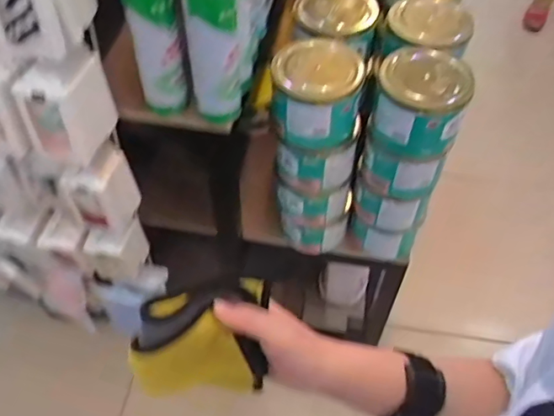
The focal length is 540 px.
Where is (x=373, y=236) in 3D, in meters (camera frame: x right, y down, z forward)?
(0.180, 0.053, 1.003)

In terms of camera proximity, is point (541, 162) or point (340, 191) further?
point (541, 162)

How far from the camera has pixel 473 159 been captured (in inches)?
74.60

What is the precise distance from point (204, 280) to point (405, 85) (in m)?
0.72

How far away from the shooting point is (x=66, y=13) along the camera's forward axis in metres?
0.60

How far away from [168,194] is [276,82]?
38.2 cm

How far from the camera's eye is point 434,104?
29.81 inches

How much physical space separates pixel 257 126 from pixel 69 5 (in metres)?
0.69

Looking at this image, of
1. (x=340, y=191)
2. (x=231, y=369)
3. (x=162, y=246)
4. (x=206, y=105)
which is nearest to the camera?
(x=231, y=369)

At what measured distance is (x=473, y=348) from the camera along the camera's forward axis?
154.2cm

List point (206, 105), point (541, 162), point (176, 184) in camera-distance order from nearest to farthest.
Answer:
1. point (206, 105)
2. point (176, 184)
3. point (541, 162)

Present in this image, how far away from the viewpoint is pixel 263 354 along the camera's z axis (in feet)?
1.31

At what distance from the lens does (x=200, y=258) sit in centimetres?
127.9

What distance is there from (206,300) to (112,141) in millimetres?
541

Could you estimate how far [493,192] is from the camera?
2.00 meters

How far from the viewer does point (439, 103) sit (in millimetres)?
759

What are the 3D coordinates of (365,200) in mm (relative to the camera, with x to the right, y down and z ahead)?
(159, -14, 959)

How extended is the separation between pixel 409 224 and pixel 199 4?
0.54 meters

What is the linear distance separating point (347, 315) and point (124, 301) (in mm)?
645

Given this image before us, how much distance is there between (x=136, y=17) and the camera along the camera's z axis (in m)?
0.66

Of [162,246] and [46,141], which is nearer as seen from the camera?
[46,141]

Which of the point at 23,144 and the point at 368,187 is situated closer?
the point at 23,144

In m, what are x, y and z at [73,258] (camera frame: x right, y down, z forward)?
(-0.377, 0.094, 0.994)
